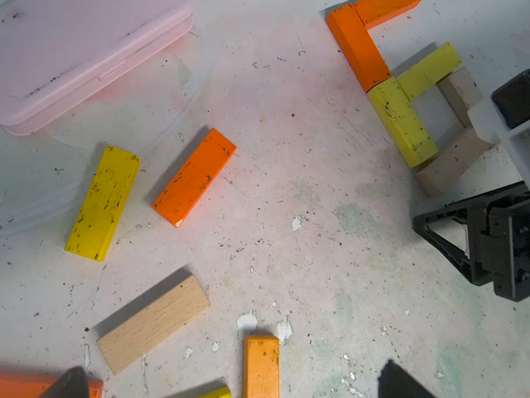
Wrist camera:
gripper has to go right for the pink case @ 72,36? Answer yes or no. No
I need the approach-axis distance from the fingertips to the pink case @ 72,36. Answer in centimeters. 22.1 cm
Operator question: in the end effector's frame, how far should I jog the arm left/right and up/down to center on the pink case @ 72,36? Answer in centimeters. 13.4 cm to the left, 8.6 cm up
